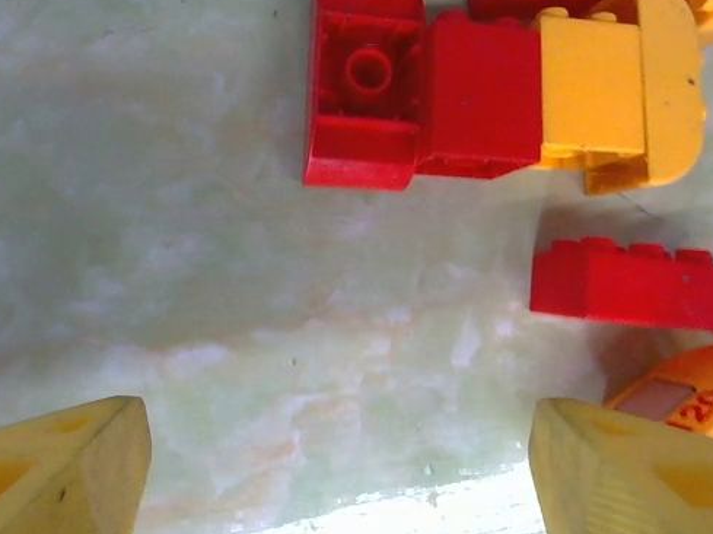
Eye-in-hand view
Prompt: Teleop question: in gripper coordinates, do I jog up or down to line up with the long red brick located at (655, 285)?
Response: It's down in the gripper's frame.

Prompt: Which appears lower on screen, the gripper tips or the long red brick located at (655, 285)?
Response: In the image, the gripper tips appear lower than the long red brick located at (655, 285).

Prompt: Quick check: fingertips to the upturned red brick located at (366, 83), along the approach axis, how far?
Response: About 3.7 in, forward only.

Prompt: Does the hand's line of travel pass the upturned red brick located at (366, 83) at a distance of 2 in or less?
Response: Yes

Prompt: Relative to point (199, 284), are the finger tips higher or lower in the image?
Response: The finger tips are lower in the image.

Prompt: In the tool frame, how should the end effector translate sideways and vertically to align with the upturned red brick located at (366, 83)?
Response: Move 0.3 in right and 0.9 in up.

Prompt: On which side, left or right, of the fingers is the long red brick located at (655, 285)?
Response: Going by the photo, right.

